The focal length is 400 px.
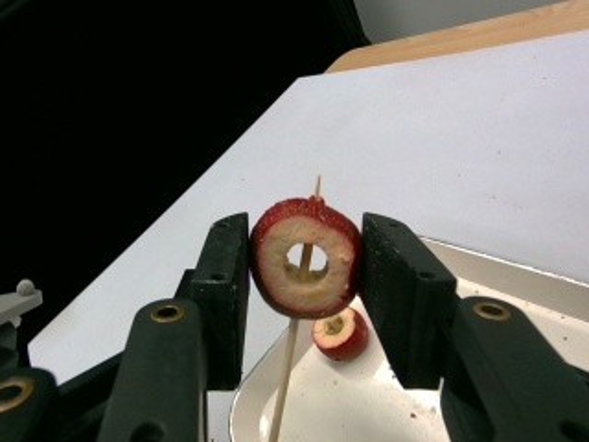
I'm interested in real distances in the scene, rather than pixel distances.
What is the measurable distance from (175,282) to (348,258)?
0.32 meters

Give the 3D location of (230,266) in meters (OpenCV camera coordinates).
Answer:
(-0.012, 0.009, 0.075)

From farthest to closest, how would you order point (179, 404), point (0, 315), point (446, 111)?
point (446, 111) > point (0, 315) > point (179, 404)

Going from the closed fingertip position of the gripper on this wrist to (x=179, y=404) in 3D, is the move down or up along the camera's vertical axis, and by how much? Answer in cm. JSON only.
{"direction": "down", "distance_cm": 1.7}

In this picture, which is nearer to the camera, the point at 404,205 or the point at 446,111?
the point at 404,205

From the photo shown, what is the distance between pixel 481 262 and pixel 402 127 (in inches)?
7.24

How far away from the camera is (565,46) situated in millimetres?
311

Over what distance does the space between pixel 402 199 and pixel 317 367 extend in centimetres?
13.2

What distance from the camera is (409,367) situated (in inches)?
2.96

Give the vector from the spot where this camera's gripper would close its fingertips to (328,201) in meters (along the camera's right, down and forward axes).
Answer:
(0.026, -0.023, 0.225)

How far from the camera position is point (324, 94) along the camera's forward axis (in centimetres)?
50.7

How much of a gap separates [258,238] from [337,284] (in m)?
0.02

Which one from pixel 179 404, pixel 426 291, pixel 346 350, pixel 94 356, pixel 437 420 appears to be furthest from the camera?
pixel 94 356

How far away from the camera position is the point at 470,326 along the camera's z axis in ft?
0.21

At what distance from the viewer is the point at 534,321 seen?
0.18m

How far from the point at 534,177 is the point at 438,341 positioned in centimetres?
20.9

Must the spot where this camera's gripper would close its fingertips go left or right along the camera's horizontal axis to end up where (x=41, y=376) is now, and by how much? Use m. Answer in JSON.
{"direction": "left", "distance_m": 0.039}

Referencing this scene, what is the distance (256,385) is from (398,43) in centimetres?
48.1

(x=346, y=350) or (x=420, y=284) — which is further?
(x=346, y=350)

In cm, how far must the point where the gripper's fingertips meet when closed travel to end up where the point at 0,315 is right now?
10.6

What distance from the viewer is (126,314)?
39.0 centimetres

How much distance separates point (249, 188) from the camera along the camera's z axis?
1.426 feet

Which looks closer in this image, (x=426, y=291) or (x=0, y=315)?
(x=426, y=291)

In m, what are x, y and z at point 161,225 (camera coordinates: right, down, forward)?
(-0.170, 0.006, 0.500)

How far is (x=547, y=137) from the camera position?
257mm

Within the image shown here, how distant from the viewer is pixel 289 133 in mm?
483

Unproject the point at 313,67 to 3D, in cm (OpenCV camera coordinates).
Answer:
(6.6, -54.1, 141.2)
